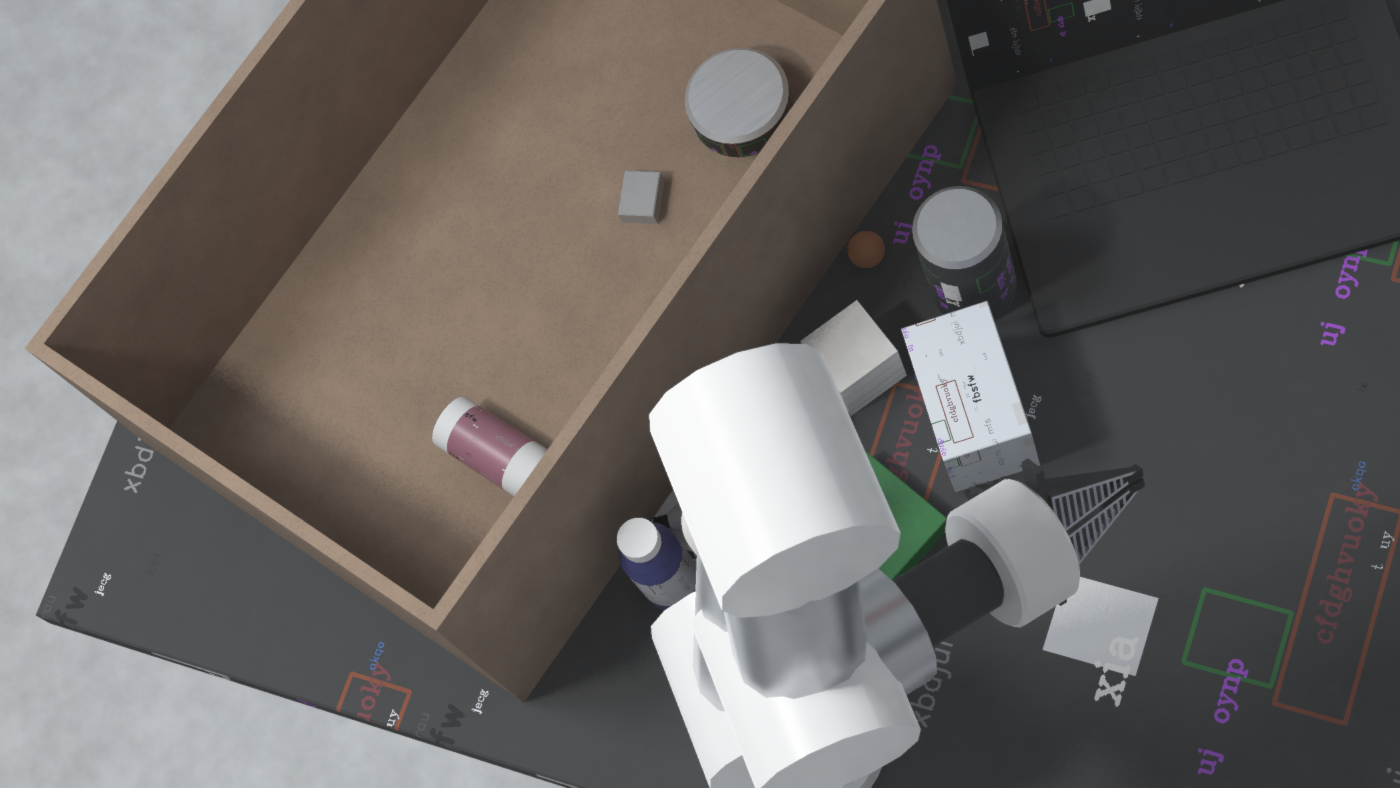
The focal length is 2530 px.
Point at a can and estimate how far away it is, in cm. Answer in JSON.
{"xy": [737, 101], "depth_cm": 201.9}
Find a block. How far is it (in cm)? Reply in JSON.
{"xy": [857, 356], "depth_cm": 190.8}
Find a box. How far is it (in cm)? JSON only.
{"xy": [970, 396], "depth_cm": 185.3}
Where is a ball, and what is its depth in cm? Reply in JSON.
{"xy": [866, 249], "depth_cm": 196.4}
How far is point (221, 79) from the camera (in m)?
3.178
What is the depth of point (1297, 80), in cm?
195.4
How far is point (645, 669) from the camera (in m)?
1.915
